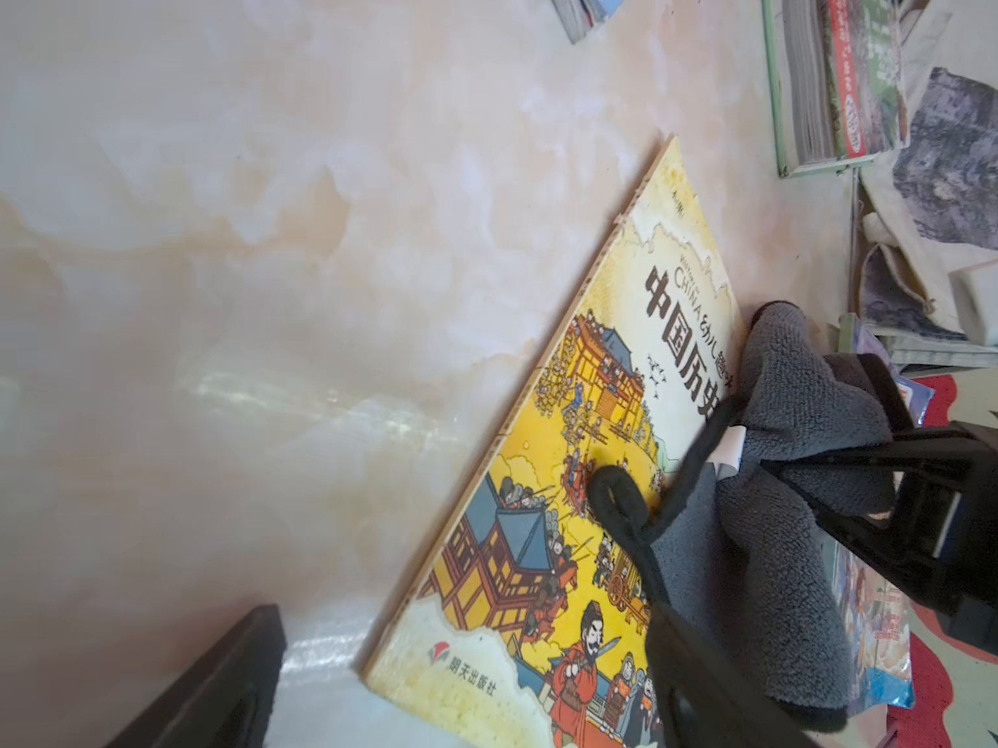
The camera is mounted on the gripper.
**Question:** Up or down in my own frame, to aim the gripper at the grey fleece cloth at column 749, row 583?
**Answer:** Down.

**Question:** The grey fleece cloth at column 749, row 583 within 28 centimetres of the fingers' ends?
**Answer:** Yes.

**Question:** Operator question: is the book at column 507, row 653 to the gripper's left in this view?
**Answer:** No.

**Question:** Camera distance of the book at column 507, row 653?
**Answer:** About 14.1 centimetres.

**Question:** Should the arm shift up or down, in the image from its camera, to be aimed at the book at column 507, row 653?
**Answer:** Down.

